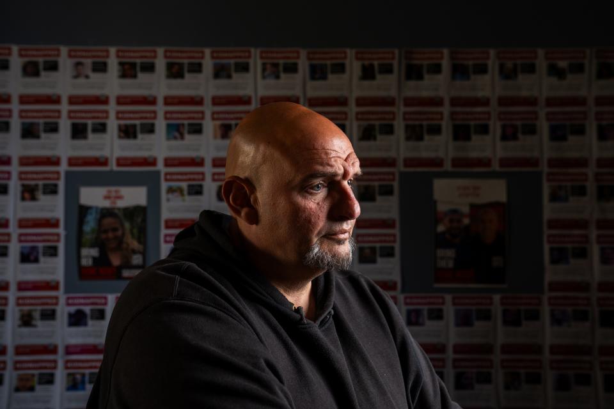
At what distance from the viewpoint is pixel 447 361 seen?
86.2 inches

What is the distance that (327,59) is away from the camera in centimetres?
220

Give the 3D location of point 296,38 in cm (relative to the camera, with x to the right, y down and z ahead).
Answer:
(-4, -70, 221)

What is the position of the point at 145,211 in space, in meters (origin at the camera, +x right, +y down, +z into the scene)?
(-0.67, 0.03, 2.18)

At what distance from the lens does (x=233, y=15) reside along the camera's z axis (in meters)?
2.21

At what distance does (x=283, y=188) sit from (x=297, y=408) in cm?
41

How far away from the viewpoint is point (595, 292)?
2.18m

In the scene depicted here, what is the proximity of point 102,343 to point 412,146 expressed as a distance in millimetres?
1528

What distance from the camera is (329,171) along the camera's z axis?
1030 mm

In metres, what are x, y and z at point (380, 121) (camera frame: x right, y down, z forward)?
(0.31, -0.35, 2.21)

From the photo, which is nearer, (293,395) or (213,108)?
(293,395)

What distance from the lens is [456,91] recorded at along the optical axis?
7.25ft

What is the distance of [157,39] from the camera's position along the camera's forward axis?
2191 millimetres

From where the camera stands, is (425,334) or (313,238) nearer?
(313,238)

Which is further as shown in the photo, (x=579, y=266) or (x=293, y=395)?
(x=579, y=266)

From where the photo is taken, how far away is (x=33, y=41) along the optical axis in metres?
2.17

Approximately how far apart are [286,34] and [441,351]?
1.48 meters

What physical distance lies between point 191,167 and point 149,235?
332mm

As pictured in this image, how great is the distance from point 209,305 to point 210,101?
1463 millimetres

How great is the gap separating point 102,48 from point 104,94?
0.19 m

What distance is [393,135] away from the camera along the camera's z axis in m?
2.20
